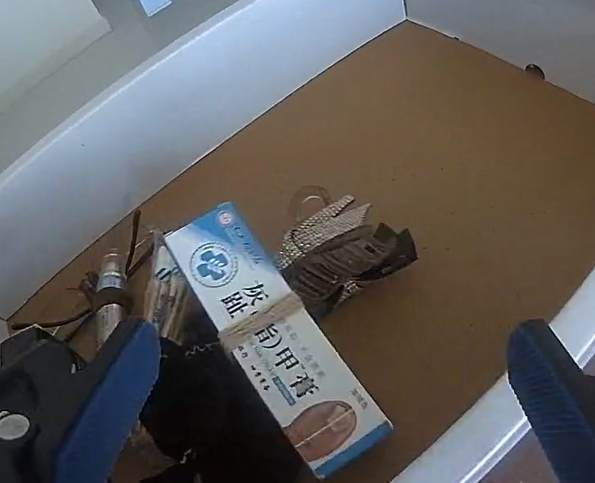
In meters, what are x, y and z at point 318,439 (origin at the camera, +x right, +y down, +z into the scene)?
(0.008, 0.085, 0.200)

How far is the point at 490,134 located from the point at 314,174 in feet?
0.43

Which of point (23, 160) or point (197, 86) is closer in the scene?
point (23, 160)

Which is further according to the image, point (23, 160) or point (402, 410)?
point (23, 160)

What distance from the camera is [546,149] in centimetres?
30.5

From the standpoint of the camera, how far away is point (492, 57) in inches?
14.63

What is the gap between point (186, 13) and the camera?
186.6 cm

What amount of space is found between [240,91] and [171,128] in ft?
0.20

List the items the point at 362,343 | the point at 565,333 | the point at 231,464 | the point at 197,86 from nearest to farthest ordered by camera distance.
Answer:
the point at 565,333, the point at 231,464, the point at 362,343, the point at 197,86

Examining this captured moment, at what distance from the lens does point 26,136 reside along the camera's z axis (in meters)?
1.71

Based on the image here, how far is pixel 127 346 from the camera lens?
0.10 meters

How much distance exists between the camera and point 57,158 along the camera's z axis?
333 mm

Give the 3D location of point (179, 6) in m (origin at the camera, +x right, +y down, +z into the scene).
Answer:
(-0.524, -0.997, 1.927)

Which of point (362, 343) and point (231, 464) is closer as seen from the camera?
point (231, 464)

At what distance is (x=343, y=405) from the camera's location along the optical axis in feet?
0.68

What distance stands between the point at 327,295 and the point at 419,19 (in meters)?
0.29

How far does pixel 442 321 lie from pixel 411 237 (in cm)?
5.1

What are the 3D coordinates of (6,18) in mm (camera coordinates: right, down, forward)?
(-1197, -859, 1610)

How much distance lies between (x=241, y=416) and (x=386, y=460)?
77 millimetres

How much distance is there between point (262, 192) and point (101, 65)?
180.0cm

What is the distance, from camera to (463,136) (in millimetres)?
335

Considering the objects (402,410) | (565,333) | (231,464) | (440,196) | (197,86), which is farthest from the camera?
(197,86)

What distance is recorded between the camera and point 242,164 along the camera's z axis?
386mm
